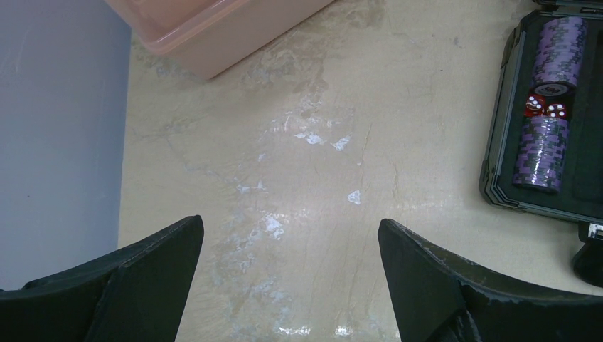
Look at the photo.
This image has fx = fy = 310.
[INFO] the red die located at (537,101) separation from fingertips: 31.3 centimeters.
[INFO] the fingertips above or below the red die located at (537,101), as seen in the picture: Below.
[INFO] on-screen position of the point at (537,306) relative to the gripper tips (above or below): Below.
